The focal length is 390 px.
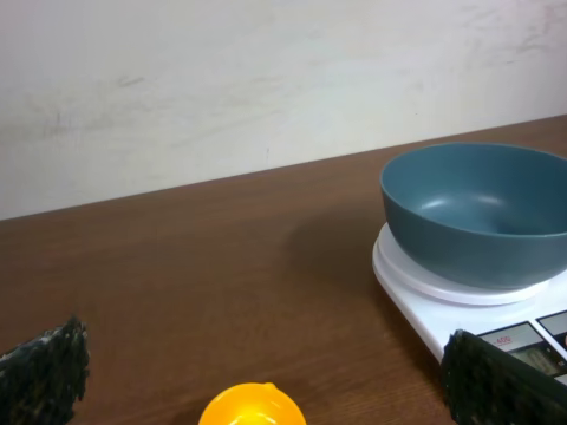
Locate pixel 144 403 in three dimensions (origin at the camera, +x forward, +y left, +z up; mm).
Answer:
(280, 103, -142)

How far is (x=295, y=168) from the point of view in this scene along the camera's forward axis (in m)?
0.64

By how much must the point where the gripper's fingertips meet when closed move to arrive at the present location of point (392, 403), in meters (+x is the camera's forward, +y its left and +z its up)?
(0.170, -0.079, -0.098)

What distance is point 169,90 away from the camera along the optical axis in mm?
549

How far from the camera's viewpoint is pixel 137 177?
596 millimetres

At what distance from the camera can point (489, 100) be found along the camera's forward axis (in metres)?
0.69

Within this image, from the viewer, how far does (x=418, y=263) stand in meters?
0.32

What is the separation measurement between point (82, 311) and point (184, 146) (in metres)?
0.30

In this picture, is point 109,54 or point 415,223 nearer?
point 415,223

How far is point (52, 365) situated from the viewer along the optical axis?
0.08 meters

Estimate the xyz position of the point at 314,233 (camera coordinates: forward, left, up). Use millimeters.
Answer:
(462, -37, -25)

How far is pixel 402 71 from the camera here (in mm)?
623

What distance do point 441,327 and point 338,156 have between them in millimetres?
417

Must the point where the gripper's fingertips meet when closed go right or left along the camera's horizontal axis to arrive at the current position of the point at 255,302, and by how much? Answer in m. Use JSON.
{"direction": "left", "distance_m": 0.023}

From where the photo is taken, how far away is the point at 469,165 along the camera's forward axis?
0.39 m

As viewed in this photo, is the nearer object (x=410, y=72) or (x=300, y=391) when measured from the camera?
(x=300, y=391)

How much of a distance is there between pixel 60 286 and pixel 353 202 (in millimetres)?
367

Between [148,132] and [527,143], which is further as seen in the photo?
[527,143]

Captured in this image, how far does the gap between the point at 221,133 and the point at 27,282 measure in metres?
0.33

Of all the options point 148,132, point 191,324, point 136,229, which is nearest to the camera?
point 191,324

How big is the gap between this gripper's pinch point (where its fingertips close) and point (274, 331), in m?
0.25

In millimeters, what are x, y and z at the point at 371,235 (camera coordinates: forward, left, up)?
(446, -101, -27)

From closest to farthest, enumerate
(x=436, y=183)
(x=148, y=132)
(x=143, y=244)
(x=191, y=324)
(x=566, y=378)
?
(x=566, y=378) → (x=191, y=324) → (x=436, y=183) → (x=143, y=244) → (x=148, y=132)

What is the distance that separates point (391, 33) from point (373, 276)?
40.4 cm

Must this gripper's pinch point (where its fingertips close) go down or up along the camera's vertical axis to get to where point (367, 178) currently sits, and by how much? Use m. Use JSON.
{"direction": "up", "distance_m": 0.084}

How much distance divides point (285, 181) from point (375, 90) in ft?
0.69

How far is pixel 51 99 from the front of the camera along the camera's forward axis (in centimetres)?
51.5
